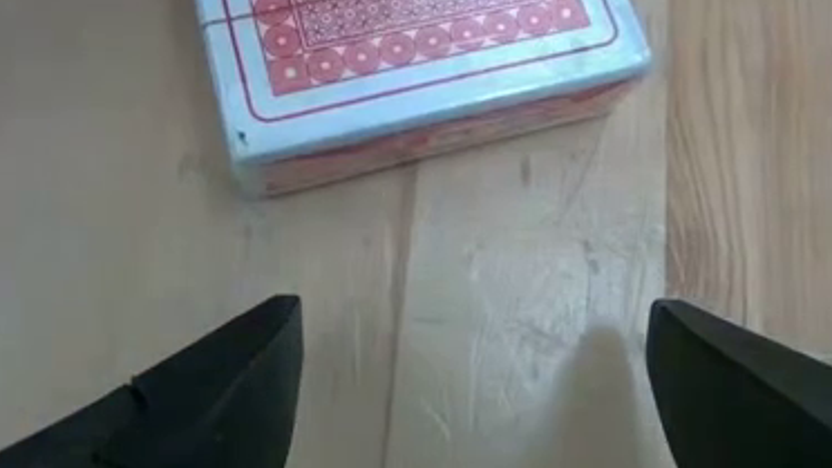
Prompt: How far left/right must the TCP travel to sit in line with the pink-backed card deck? Answer in centimetres.
Response: Left 0.9cm

Prompt: Along the line the hand is pointing, how far ahead of the fingertips does the pink-backed card deck lie? Answer in centimetres.
Response: 1.9cm

Prompt: In image space from the wrist cam, does the gripper go up or down toward the pink-backed card deck?
Response: Up

